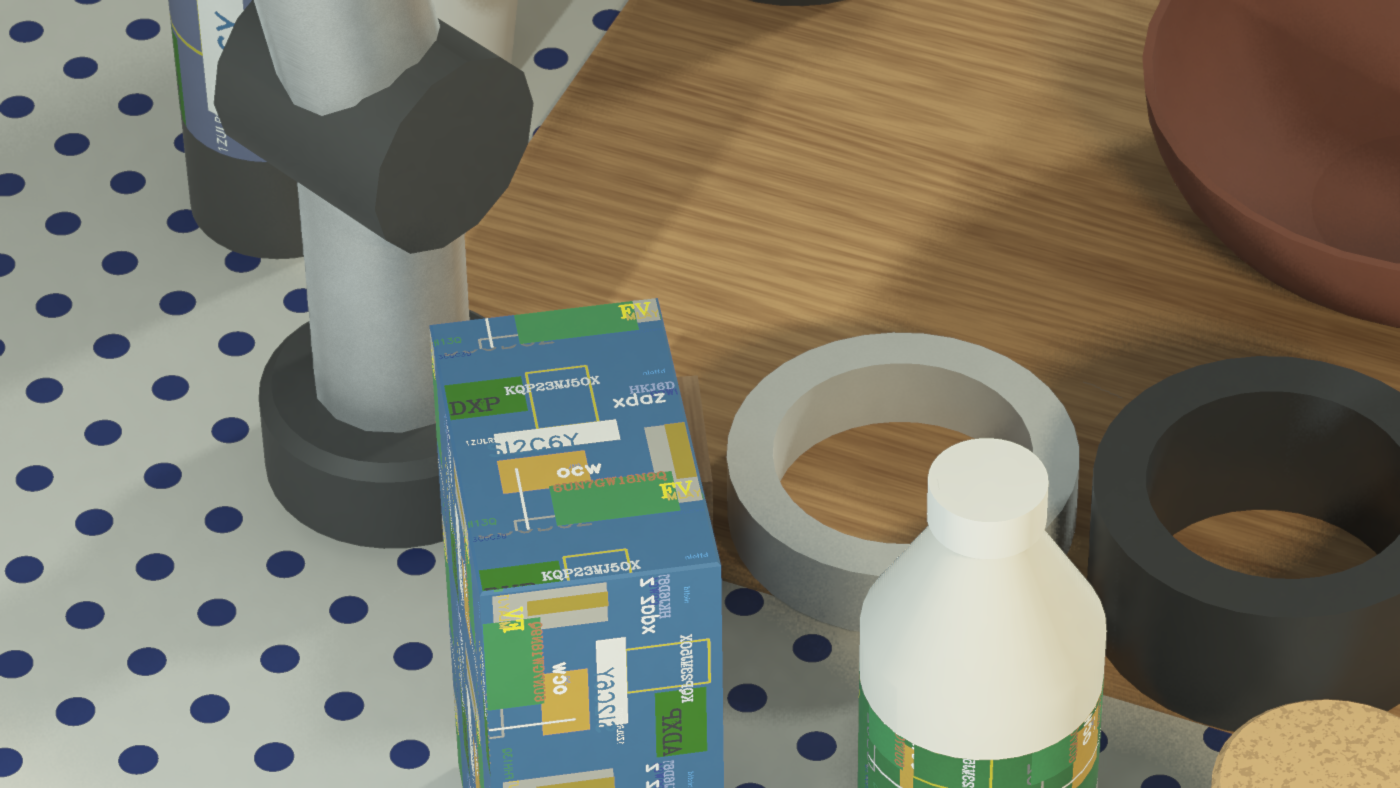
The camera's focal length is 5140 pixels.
Camera distance of the surface at [767, 507]? No need to be exact. 1.5 m
How far would I have to move to get from the box seen at [576, 554] to the bottle seen at [981, 640] in a straight line? No need to be exact. 0.1 m
Report the point-to-point distance between the surface at [767, 507] and the surface at [443, 643]. No need to be exact. 0.1 m
